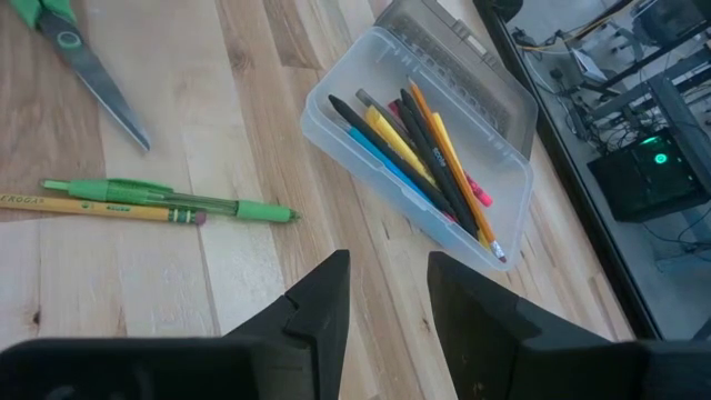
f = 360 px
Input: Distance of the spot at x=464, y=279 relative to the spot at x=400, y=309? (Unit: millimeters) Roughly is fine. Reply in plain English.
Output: Roughly 195 mm in a straight line.
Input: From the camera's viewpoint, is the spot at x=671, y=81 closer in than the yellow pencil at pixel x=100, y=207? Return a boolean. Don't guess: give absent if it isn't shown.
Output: False
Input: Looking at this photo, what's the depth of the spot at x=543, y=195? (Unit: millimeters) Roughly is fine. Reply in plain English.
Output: The spot at x=543, y=195 sits about 435 mm away.
